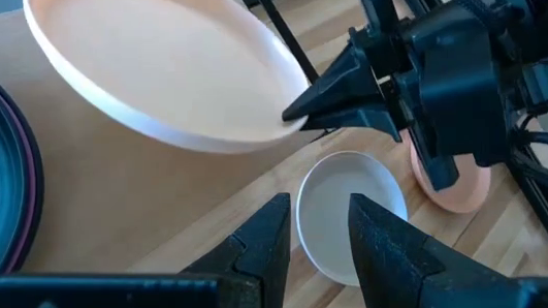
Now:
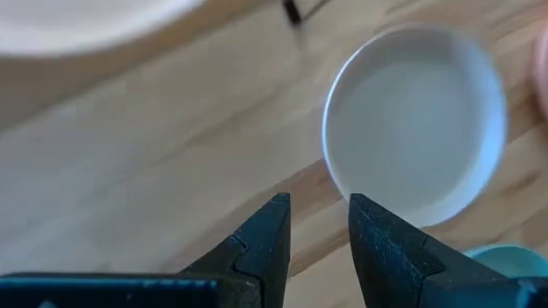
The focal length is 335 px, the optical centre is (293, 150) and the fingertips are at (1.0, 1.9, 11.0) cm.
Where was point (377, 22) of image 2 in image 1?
[317, 152]
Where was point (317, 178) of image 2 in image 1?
[298, 259]
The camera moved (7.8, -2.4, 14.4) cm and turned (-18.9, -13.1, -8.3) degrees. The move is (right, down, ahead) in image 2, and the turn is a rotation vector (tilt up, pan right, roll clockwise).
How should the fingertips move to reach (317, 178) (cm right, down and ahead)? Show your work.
In image 1: (298, 259)
Lens distortion: small
With the camera's turn undone = (298, 259) rotated by (18.9, 13.1, 8.3) degrees = (367, 151)
Shift in x = 367 − 317 = 50 px
Pixels from centre = 367 − 293 = 74 px
Depth = (focal length × move right − pixels from centre × move ahead) ÷ shift = (335 × 7.8 − 74 × 14.4) ÷ 50 = (2613 − 1065.6) ÷ 50 = 1547.4 ÷ 50 = 30.9 cm
Right of the camera = (x − centre x) × depth ÷ focal length = (317 − 293) × 30.9 ÷ 335 = 2.2 cm
Down from the camera = (y − centre y) × depth ÷ focal length = (178 − 150) × 30.9 ÷ 335 = 2.6 cm
Offset = (right, down, depth) − fingertips = (2.2, 2.6, 30.9) − (1.0, 1.9, 11.0) = (1.2, 0.7, 19.9) cm
Between the fingers? no
